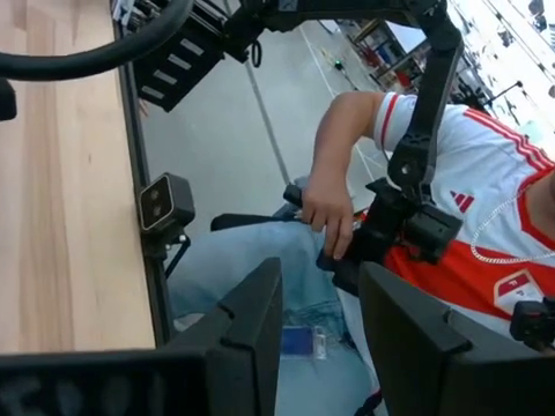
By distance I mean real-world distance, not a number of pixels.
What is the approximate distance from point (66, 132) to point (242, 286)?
0.339 metres

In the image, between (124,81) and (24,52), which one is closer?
(24,52)

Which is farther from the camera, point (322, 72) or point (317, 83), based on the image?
point (322, 72)

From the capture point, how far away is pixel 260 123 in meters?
2.622

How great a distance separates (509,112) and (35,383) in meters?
5.169

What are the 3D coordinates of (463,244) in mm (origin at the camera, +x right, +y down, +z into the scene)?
(307, 60, 604)

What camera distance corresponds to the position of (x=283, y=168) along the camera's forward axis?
253.5 cm

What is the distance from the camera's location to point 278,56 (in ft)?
11.943

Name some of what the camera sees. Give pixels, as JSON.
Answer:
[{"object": "person", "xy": [463, 231]}]

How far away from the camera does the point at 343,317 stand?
2.434ft

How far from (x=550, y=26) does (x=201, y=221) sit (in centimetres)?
458.6

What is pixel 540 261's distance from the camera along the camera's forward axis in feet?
1.817

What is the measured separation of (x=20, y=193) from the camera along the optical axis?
0.963 ft

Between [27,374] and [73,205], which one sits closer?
[27,374]

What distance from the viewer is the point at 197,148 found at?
1.929 m

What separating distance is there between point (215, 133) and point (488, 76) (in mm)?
3843

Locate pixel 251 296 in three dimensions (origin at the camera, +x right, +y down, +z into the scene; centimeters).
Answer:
(-0.5, 1.9, 8.0)

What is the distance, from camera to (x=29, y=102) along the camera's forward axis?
343 millimetres
